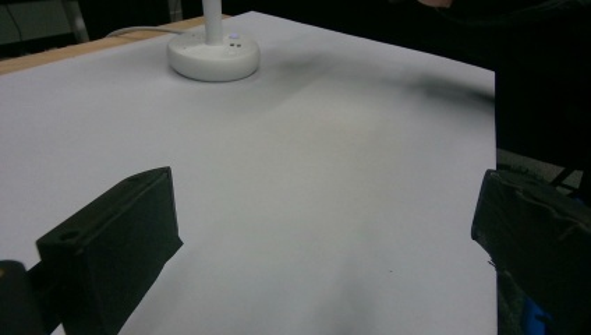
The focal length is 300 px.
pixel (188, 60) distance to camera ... 13.9 inches
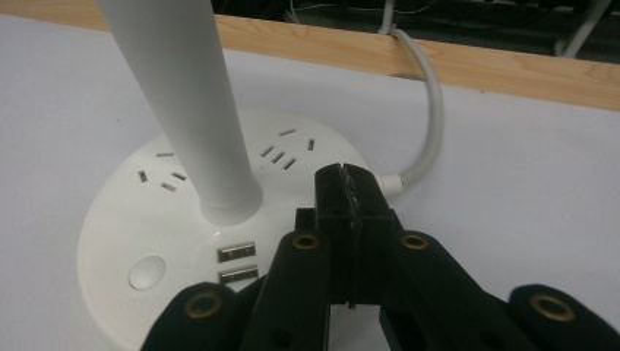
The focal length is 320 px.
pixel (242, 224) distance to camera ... 4.6 inches
